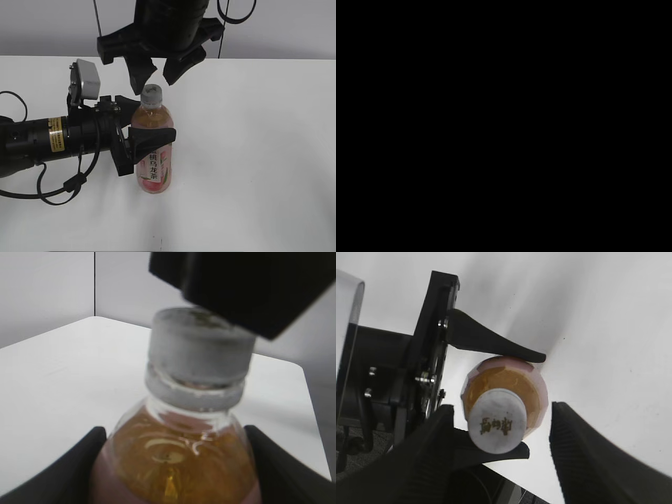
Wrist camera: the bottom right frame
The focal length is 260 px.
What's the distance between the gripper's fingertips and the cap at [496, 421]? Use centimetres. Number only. 0.7
